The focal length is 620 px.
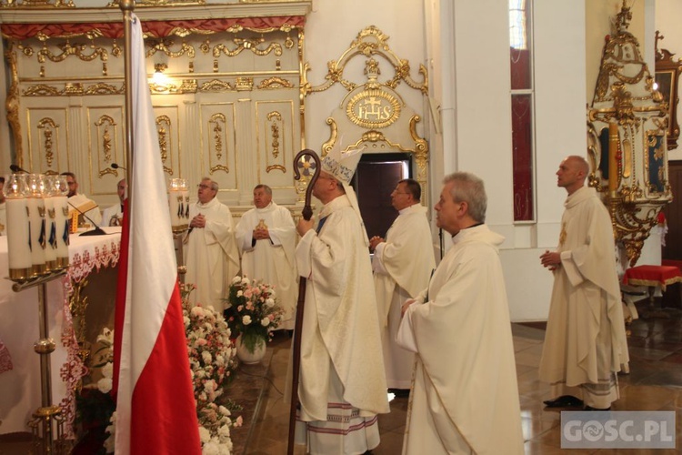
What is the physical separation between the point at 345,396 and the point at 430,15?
275 inches

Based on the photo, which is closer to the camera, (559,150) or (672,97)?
(559,150)

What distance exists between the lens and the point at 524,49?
26.8 feet

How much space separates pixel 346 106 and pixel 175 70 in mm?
2715

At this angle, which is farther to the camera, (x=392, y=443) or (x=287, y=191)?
(x=287, y=191)

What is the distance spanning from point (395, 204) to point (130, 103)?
3454 mm

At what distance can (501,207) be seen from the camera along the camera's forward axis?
8031 mm

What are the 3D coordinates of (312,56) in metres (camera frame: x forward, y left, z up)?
(9.70, 0.45, 2.68)

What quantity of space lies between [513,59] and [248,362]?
529 centimetres

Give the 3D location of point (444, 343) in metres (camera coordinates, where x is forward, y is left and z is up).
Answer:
(2.78, -0.47, -0.52)

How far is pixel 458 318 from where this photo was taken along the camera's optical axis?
277 cm

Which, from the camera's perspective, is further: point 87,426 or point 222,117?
point 222,117

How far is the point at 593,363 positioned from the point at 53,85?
28.0 ft

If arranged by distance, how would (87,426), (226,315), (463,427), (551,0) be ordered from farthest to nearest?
(551,0) → (226,315) → (87,426) → (463,427)

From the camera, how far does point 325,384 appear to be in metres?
3.76

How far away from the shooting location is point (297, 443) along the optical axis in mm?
4105

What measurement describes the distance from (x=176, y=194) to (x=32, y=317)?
48.5 inches

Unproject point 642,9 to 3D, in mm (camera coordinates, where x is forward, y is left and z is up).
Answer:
(9633, -4711, 3403)

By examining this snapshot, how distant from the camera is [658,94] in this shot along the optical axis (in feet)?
29.1

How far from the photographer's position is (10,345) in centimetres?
292

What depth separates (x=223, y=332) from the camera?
170 inches

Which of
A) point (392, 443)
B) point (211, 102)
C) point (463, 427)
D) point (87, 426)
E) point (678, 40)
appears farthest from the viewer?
point (678, 40)

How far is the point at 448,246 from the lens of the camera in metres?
8.26
